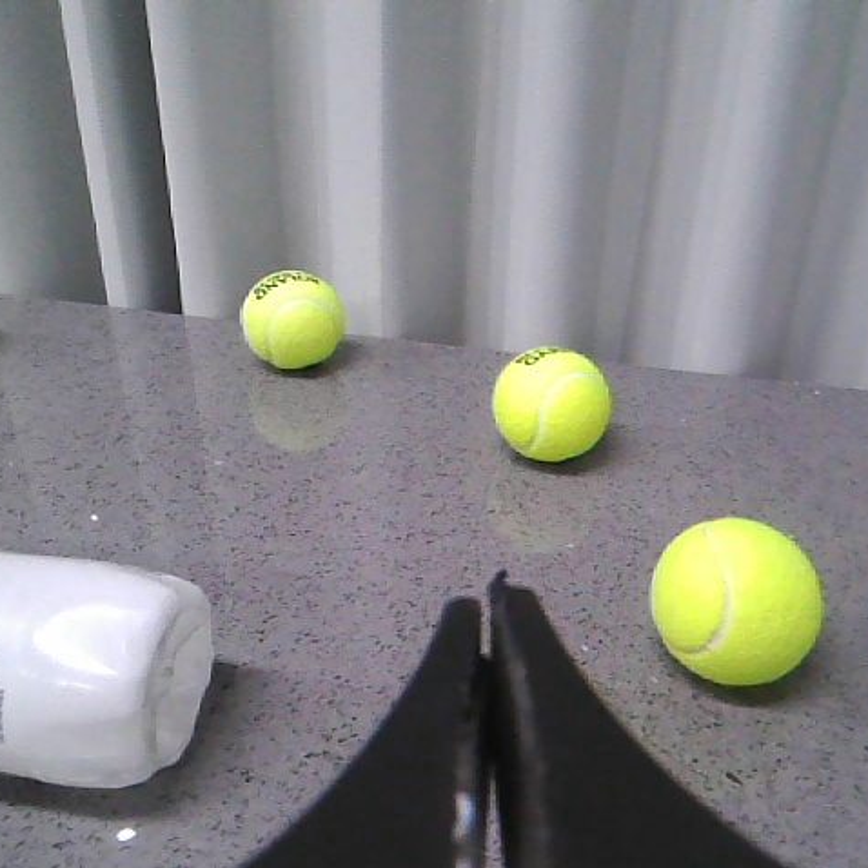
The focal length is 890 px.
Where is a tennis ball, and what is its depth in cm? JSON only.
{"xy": [738, 600], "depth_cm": 34.4}
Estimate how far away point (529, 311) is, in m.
0.66
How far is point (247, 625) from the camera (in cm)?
39.2
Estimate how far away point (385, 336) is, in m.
0.68
